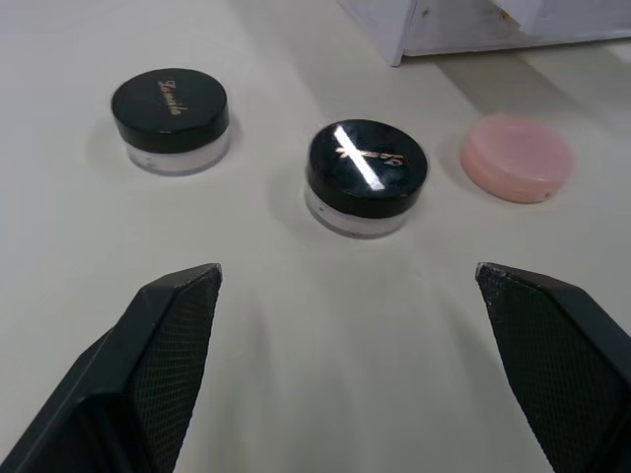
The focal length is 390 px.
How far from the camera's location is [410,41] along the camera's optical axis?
0.246 meters

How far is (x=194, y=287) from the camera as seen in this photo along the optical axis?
82mm

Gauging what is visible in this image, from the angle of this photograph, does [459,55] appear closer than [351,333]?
No

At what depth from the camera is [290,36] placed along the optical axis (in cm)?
28.5

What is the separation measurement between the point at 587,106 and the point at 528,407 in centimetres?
25.2

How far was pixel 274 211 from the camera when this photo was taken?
17.9cm

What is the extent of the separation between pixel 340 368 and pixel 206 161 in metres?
0.115

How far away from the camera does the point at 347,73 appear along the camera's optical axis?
259 mm

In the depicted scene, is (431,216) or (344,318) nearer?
(344,318)

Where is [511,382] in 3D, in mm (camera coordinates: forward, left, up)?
(85, -43, -33)

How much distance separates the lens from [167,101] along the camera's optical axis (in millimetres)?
181

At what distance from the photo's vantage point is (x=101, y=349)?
0.061 meters

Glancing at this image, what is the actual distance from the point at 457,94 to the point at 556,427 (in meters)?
0.226

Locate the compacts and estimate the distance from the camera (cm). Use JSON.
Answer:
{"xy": [365, 175], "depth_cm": 15.9}

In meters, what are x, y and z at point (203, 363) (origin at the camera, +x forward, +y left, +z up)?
(0.087, 0.026, -0.029)

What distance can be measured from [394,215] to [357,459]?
0.092 metres

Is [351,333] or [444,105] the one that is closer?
[351,333]

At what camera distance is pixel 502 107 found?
0.806 ft
